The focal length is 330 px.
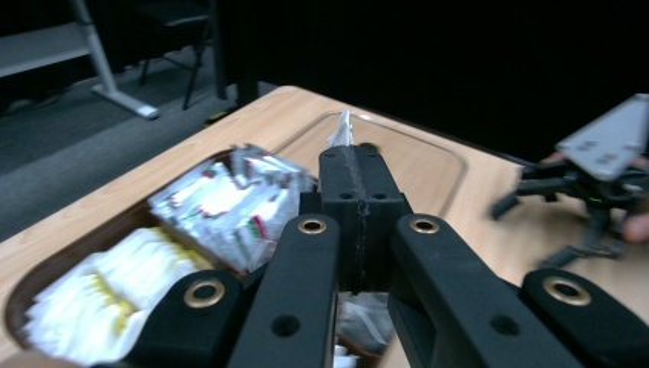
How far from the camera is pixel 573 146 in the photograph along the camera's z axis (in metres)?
0.327

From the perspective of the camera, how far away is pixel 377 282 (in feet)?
0.308

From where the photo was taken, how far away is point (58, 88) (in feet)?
6.645

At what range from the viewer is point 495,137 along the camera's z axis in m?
0.738

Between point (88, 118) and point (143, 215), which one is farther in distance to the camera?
point (88, 118)

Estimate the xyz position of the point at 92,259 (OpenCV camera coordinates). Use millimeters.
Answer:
(-199, 65, 283)

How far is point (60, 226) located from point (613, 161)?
1.835 feet

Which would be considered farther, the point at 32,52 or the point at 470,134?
the point at 32,52

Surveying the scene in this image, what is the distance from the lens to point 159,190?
12.90 inches

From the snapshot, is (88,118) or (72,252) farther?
(88,118)

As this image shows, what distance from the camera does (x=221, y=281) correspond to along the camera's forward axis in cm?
6.3

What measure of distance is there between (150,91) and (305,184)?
2.120 metres

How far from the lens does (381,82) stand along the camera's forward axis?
33.75 inches

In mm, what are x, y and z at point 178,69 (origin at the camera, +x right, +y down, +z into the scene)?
(-1035, -809, 2338)

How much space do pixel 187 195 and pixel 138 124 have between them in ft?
5.617

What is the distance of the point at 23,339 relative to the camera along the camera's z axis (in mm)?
229

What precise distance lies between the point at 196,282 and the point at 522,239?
0.422 meters

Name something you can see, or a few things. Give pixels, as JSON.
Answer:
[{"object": "white packet", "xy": [342, 129]}]
